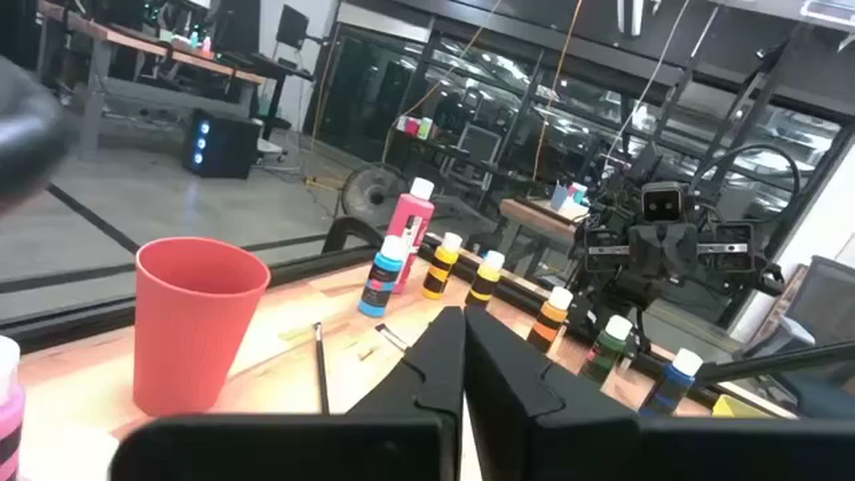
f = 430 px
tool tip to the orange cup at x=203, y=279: 252 millimeters
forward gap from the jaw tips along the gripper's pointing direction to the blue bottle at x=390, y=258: 381 millimeters
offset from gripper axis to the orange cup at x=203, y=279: 168 millimeters left; 69 millimeters down
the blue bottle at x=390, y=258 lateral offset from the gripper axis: 58 millimeters left
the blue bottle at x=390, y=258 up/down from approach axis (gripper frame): 135 millimeters down
